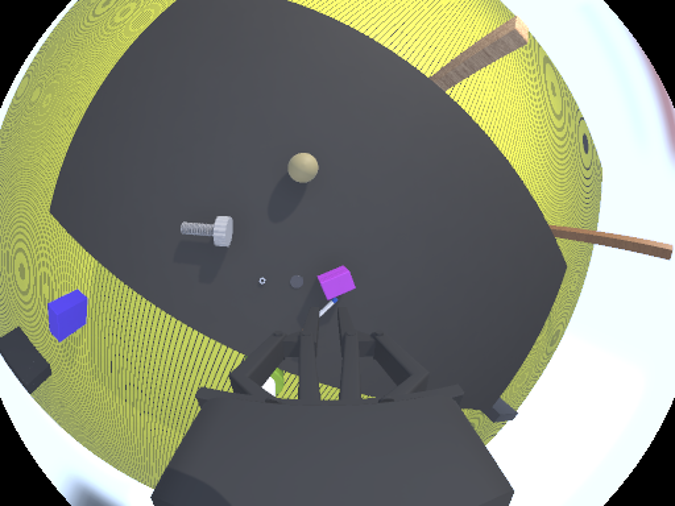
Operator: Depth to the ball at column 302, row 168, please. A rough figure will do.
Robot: 32 cm
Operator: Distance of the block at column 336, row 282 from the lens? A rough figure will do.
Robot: 36 cm
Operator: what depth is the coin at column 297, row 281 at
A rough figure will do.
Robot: 39 cm
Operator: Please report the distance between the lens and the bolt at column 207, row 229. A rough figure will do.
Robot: 32 cm
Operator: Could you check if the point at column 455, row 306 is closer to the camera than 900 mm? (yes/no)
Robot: yes
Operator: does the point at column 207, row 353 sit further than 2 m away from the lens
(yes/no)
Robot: no
